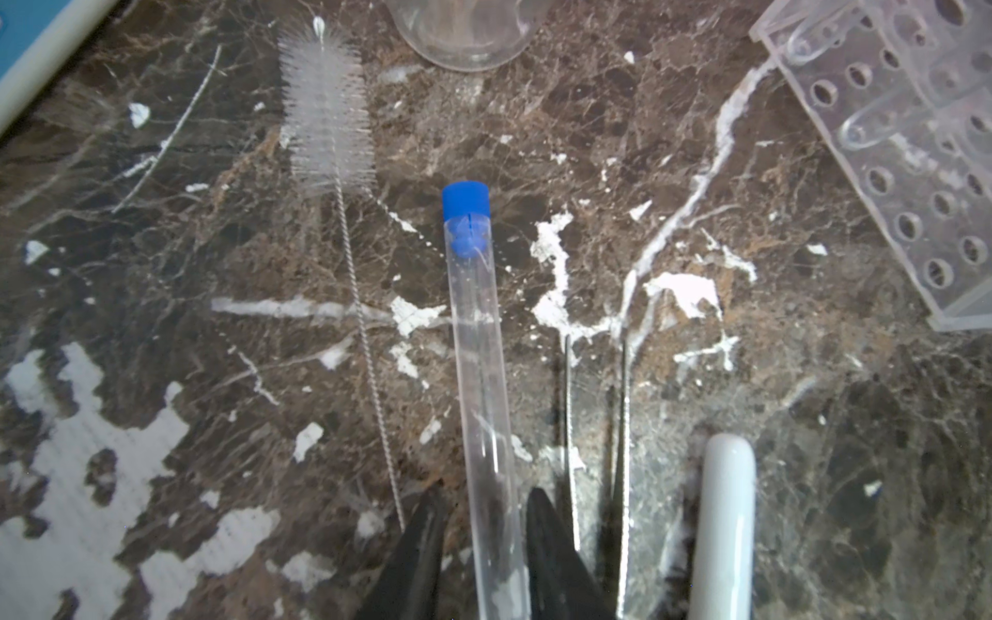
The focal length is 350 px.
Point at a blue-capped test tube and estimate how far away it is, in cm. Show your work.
Location: (497, 535)
Edges: (460, 403), (507, 399)
Span in pixels = sqrt((507 - 460)^2 + (403 - 399)^2) = 47 px
Physical span ≈ 1.5 cm
Depth = focal length * physical span / span in pixels = 350 * 1.5 / 47 = 11.2 cm
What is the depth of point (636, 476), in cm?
11.5
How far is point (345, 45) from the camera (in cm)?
12.9
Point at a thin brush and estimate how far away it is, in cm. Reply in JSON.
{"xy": [308, 97], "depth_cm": 12.4}
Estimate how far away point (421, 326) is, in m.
0.116
